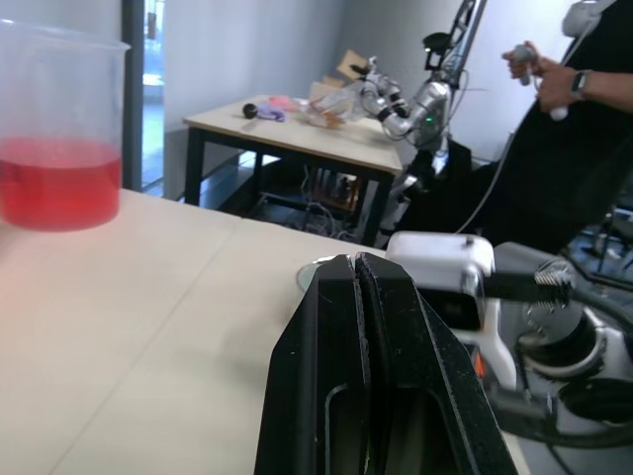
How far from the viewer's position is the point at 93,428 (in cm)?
30.9

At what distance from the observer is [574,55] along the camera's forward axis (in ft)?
3.19

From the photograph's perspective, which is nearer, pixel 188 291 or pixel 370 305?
pixel 370 305

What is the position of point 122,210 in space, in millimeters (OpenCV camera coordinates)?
(-336, -48, 665)

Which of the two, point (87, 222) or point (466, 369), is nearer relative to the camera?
point (466, 369)

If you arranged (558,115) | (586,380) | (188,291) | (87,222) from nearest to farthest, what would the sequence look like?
(586,380) < (188,291) < (87,222) < (558,115)

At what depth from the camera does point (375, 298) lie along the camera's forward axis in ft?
0.24

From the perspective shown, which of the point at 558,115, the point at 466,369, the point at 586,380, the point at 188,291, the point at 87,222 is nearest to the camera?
the point at 466,369

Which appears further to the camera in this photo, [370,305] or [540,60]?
[540,60]

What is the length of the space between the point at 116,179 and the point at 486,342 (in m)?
0.61

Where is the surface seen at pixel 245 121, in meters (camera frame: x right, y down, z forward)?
(-0.270, -0.435, 1.449)

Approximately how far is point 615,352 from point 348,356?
0.33 m

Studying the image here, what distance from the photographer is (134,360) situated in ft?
1.24

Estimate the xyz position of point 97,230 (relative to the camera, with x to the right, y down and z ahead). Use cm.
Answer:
(-33.7, -1.3, 59.1)

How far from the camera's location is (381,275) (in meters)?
0.08

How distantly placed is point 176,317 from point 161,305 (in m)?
0.03

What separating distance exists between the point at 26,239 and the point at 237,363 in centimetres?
36.3

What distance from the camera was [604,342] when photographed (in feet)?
0.97

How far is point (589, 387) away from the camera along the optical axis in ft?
0.97

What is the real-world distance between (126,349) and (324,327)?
1.272 ft

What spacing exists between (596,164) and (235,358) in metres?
0.98

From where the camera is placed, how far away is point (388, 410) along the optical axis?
5.9 cm

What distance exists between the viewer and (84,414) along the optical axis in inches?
12.54
